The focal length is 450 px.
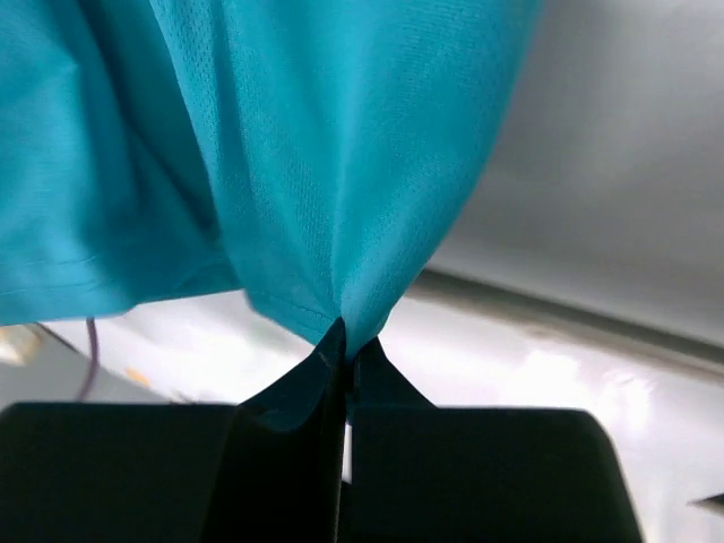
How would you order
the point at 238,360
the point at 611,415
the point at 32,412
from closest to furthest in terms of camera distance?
1. the point at 32,412
2. the point at 611,415
3. the point at 238,360

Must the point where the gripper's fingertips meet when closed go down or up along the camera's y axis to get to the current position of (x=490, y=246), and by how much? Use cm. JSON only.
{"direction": "up", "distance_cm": 2.7}

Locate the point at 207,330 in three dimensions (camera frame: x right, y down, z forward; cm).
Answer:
(-13.6, 5.2, 36.5)

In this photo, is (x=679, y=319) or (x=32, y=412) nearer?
(x=32, y=412)

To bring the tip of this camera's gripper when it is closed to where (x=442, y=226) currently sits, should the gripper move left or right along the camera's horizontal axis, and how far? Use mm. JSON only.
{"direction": "right", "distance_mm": 24}

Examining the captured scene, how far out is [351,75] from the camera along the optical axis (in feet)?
0.352

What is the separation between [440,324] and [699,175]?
0.112 metres

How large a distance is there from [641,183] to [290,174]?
0.096 meters

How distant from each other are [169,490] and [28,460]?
0.035ft

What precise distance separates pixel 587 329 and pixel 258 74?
13.7 cm

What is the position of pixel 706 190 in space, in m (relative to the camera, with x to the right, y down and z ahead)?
(0.080, -0.019, 0.105)

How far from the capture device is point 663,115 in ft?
0.315

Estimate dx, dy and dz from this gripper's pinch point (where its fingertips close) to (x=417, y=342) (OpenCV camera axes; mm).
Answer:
(28, 17, 67)

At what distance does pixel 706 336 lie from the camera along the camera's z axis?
0.469 ft

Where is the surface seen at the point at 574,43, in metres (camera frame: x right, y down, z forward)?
(0.042, -0.047, 0.092)

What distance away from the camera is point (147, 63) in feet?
0.427

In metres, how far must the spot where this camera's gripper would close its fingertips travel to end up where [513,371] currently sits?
0.092

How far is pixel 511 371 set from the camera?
0.202m

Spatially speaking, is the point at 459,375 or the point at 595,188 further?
the point at 459,375

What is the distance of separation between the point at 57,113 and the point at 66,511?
130mm

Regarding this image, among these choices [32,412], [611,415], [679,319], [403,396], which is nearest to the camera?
[32,412]

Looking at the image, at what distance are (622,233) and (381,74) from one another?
8.1cm

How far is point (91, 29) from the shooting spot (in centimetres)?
12.2

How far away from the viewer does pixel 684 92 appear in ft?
0.297

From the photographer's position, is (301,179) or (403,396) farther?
(301,179)

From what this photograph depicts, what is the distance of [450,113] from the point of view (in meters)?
0.103

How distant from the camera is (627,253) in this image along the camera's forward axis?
130 mm
